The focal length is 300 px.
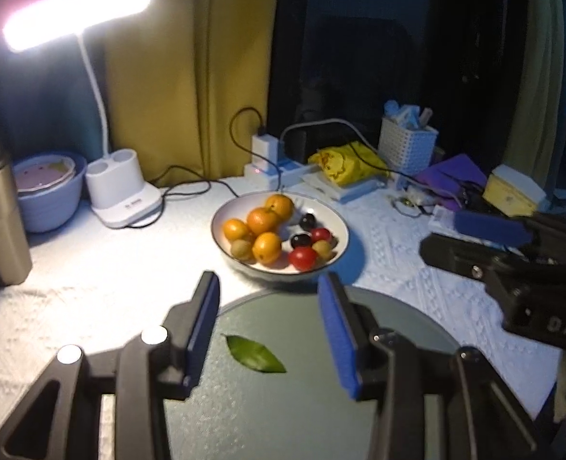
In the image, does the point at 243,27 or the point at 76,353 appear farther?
the point at 243,27

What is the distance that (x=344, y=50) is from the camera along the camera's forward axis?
0.58 m

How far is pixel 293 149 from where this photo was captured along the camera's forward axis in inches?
21.59

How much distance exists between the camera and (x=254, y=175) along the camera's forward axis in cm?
52.2

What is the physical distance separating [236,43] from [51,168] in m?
0.35

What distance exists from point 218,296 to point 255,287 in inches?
8.77

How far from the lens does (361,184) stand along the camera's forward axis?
20.50 inches

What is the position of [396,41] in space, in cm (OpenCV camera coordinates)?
(32.6, -51.7, 65.5)

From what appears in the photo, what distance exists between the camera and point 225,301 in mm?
306

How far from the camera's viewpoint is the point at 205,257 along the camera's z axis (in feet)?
1.18

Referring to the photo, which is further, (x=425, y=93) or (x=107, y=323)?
(x=425, y=93)

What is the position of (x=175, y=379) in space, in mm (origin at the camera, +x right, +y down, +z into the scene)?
(-27, 40, 67)

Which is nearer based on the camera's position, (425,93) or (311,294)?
(311,294)

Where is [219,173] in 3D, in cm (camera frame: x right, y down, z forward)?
(-11.7, -10.4, 53.0)

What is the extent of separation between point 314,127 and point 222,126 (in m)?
0.17

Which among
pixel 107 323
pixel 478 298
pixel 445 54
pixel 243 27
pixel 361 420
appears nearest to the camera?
pixel 361 420

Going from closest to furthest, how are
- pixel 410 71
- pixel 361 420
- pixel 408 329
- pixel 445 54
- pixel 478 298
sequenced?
pixel 361 420 < pixel 408 329 < pixel 478 298 < pixel 410 71 < pixel 445 54

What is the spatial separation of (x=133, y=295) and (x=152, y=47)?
328 mm

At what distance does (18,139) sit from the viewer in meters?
0.32

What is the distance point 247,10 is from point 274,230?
324 millimetres

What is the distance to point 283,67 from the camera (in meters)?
0.51

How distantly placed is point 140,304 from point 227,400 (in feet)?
0.46

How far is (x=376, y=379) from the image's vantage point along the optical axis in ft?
0.22
